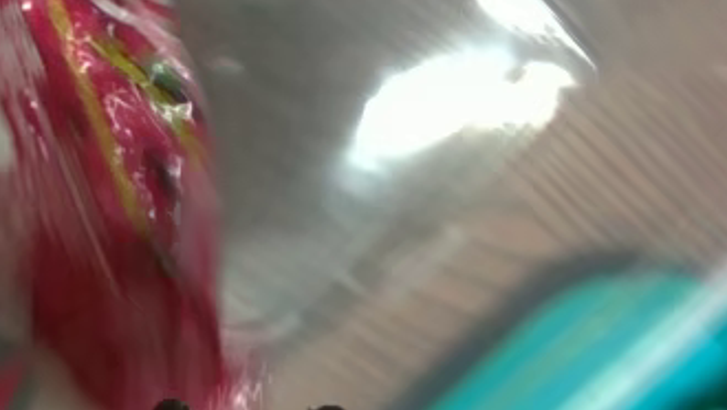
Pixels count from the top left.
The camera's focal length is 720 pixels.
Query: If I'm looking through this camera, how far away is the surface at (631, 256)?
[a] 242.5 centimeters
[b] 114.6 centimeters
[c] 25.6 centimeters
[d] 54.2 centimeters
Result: [c]
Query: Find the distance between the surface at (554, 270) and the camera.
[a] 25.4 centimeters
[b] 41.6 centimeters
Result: [a]
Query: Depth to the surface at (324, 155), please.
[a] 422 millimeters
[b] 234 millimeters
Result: [b]
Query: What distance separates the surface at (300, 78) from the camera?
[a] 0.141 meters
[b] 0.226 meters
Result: [b]
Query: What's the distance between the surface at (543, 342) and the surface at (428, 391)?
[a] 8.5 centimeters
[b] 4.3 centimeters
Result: [b]
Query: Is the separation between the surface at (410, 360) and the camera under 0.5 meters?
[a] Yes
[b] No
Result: [a]
